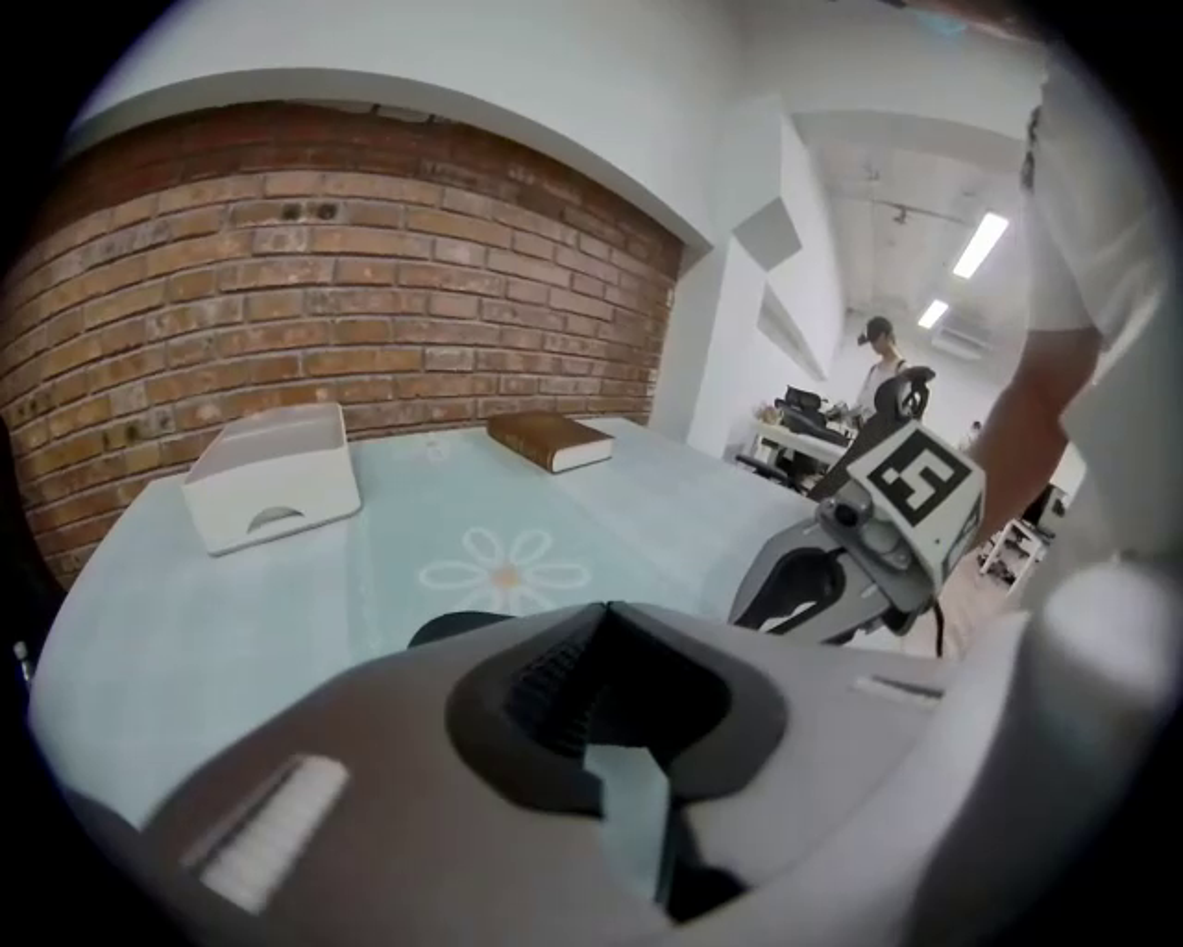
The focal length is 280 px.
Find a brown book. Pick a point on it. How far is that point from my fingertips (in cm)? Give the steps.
Where the fingertips would meet: pixel (612, 598), depth: about 11.0 cm
Brown book: pixel (549, 439), depth: about 47.1 cm
Ahead = object depth - fingertip depth = 47.1 - 11.0 = 36.1 cm
Right of the fingertips: about -8.2 cm
Down from the fingertips: about -10.7 cm
Distance = sqrt(ahead^2 + right^2 + down^2) = sqrt(36.1^2 + (-8.2)^2 + (-10.7)^2) = 38.5 cm
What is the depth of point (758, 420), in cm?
151.6
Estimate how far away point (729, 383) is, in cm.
104.9
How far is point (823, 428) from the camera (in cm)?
143.3
